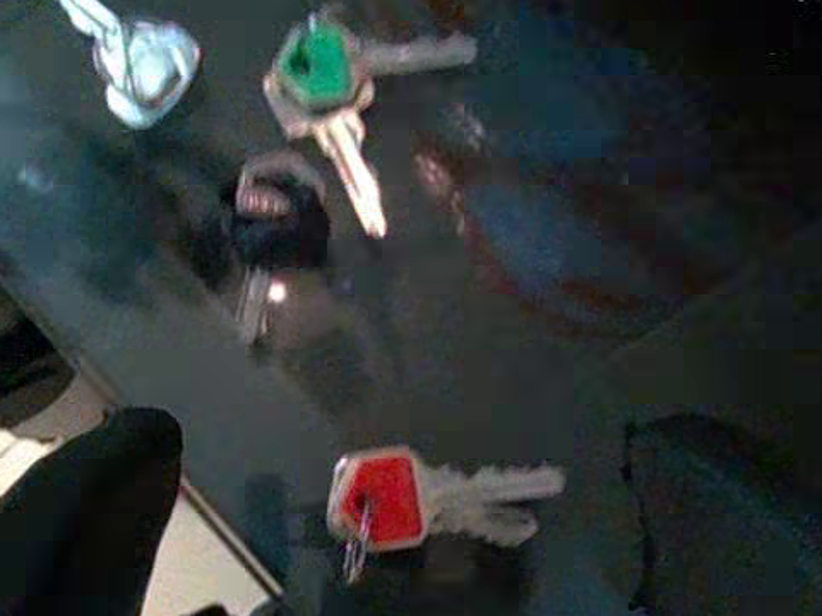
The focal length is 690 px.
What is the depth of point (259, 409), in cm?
17.0
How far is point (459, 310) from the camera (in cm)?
17.0
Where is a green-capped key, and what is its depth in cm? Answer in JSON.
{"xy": [314, 60], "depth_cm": 17.6}
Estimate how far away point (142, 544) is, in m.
0.09
